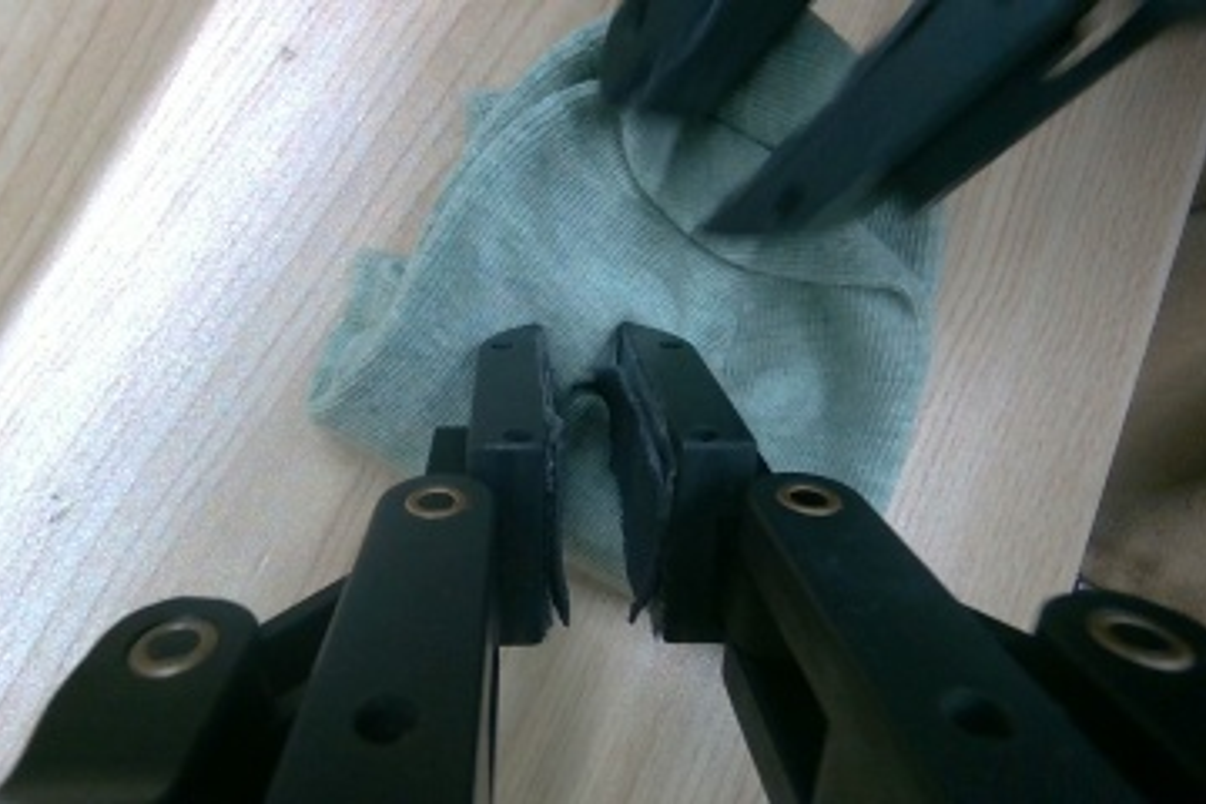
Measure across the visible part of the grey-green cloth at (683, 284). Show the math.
Actual size ≈ 7.4 cm
Edge pixels: (460, 164), (912, 407)
Size in pixels = √((912 − 460)² + (407 − 164)²) = 513 px
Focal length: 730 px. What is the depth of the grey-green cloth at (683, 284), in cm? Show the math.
Distance from the camera = focal length × actual size / size in pixels = 730 × 7.4 / 513 = 10.5 cm
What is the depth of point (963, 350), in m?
0.13
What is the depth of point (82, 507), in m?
0.11
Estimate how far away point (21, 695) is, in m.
0.10
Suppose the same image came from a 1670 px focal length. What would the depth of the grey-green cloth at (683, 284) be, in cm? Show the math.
Distance from the camera = focal length × actual size / size in pixels = 1670 × 7.4 / 513 = 24.1 cm
